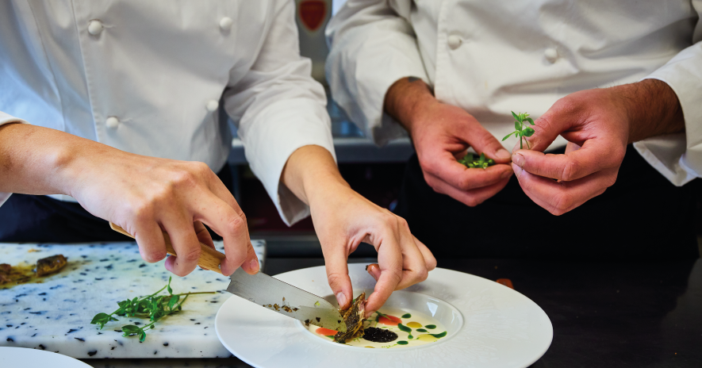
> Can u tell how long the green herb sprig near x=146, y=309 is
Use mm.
111 mm
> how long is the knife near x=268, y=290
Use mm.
211 mm
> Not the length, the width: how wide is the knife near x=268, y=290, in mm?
25 mm
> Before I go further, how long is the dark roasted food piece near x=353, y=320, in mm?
46 mm
